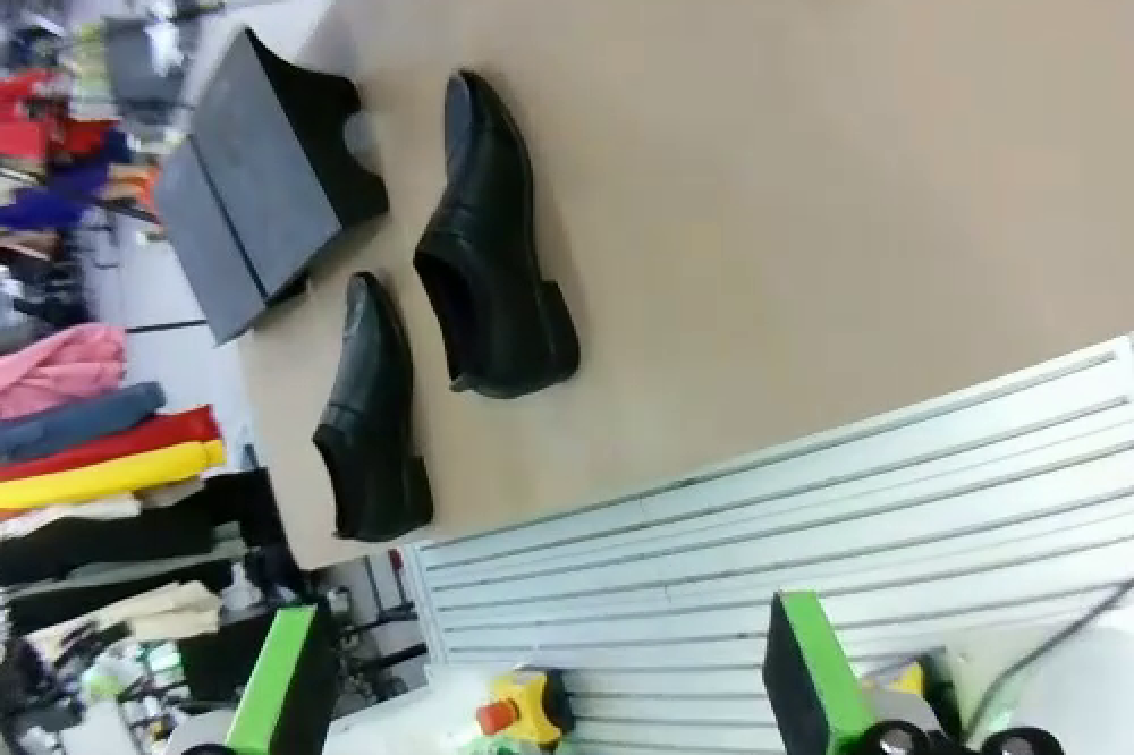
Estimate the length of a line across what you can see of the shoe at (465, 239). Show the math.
Actual size ≈ 9.2 cm
Edges: (416, 253), (532, 222)
Apparent size = √((532 - 416)² + (253 - 222)²) = 120 px
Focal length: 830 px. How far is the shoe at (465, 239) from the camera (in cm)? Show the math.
Distance from the camera = focal length · actual size / apparent size = 830 · 9.2 / 120 = 63.6 cm
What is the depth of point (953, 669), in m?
0.553
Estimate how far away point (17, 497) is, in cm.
176.2
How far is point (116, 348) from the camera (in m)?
2.158
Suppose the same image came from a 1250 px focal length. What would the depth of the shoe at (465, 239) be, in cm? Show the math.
Distance from the camera = focal length · actual size / apparent size = 1250 · 9.2 / 120 = 95.8 cm
